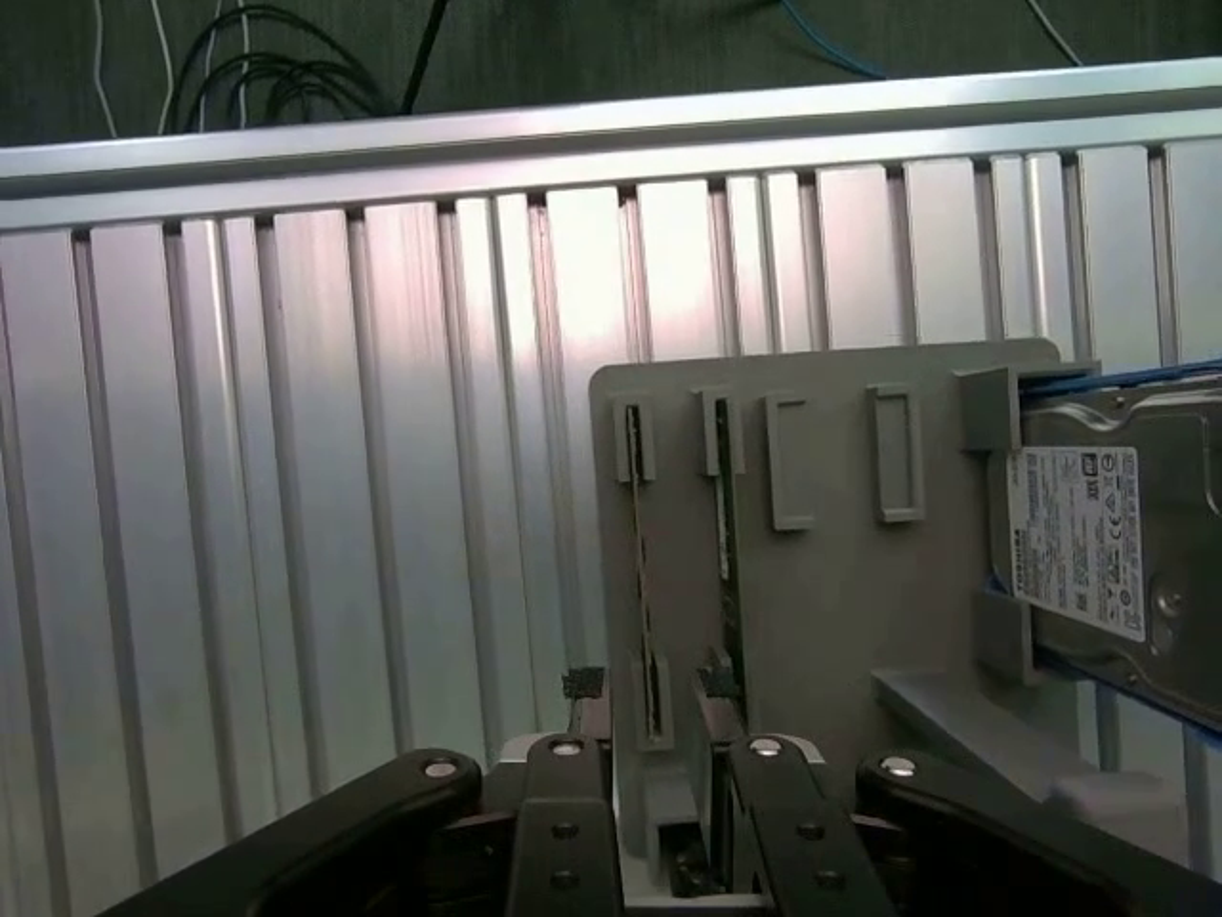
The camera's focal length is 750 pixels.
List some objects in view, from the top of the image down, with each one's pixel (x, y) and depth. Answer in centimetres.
1. black cable: [430, 33], 105.5 cm
2. black cable: [252, 67], 115.6 cm
3. black cable: [304, 79], 115.7 cm
4. blue cable: [1133, 379], 24.0 cm
5. gray plastic holder: [990, 400], 30.2 cm
6. gray plastic holder: [820, 516], 32.3 cm
7. gray plastic holder: [1001, 623], 30.6 cm
8. blue cable: [1068, 669], 28.3 cm

